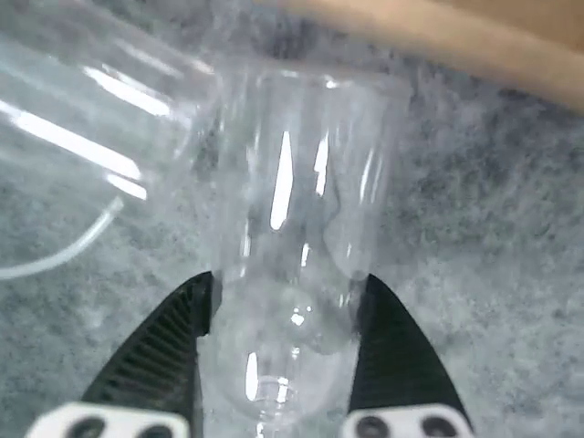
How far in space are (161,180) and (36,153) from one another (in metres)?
0.038

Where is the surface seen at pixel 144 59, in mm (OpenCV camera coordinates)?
(-43, -44, 114)

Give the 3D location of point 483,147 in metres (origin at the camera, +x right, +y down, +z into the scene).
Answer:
(0.052, -0.021, 0.118)

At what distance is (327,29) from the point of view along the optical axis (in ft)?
0.357

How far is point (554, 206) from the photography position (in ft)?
0.408

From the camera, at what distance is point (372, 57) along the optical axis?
111 mm

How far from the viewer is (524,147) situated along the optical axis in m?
0.118

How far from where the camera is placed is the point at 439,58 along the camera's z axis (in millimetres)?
110

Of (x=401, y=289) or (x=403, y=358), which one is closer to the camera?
(x=403, y=358)

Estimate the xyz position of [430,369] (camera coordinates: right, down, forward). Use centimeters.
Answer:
(2.9, 3.3, 9.1)

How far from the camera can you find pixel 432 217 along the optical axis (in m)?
0.127

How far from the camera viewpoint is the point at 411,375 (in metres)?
0.090

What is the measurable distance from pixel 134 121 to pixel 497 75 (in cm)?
10.2

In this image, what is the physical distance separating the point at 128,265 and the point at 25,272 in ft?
0.120

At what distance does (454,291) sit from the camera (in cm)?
13.7

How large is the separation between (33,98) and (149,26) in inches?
1.62

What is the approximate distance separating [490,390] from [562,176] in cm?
8.2

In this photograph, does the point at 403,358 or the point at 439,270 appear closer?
the point at 403,358

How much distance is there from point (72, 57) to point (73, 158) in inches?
1.15

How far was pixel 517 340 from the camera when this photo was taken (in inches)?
5.64
